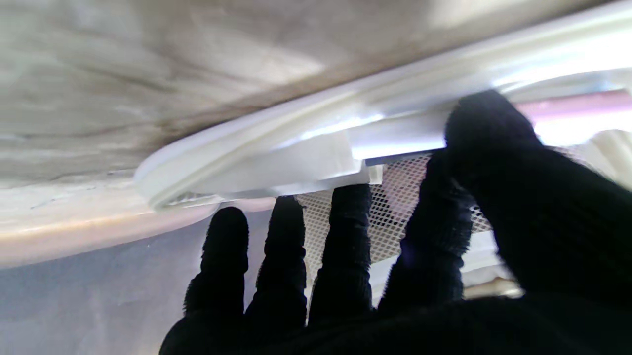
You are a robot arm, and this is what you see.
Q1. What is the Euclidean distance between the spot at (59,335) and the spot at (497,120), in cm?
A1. That's roughly 42.6 cm.

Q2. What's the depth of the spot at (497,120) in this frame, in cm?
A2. 6.4 cm or so.

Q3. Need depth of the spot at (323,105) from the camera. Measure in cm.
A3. I'd say 7.3 cm.

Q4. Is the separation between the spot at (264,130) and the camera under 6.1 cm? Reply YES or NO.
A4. NO

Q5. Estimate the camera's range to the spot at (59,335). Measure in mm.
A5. Maybe 282 mm.

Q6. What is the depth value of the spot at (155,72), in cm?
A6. It's about 5.1 cm away.

